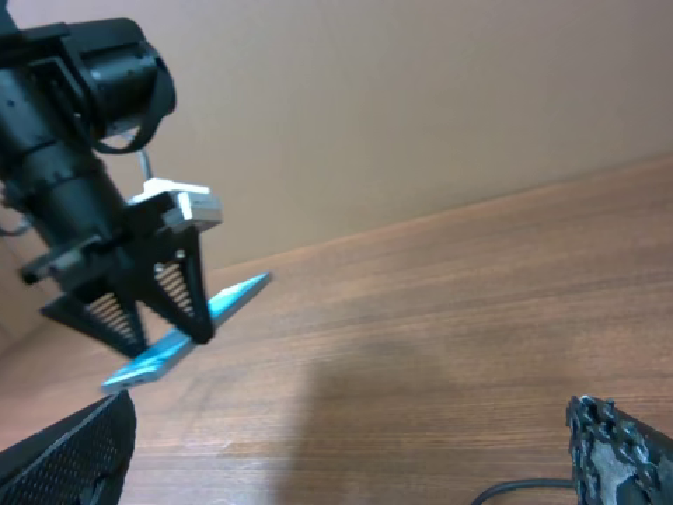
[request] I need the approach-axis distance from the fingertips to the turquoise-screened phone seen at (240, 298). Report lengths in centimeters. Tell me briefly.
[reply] Looks like 25.0 centimeters.
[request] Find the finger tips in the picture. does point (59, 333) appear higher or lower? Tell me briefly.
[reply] Point (59, 333) is higher in the picture.
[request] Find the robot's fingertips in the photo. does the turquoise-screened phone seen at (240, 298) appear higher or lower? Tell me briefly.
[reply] The turquoise-screened phone seen at (240, 298) is higher in the photo.
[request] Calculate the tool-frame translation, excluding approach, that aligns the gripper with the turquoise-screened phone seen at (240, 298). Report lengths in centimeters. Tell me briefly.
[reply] It's 9.5 centimeters left and 11.8 centimeters down.
